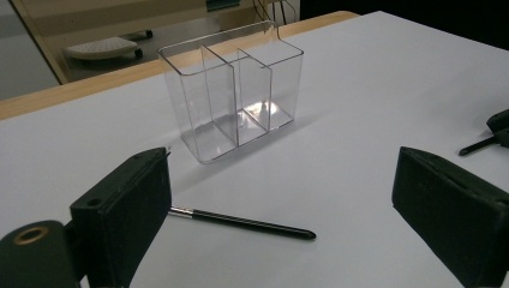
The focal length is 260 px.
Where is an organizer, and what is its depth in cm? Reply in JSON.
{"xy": [232, 72], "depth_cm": 21.7}
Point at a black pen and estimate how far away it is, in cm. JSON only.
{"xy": [247, 225], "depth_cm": 21.3}
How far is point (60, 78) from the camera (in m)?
1.21
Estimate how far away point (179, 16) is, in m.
1.38
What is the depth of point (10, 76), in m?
1.08
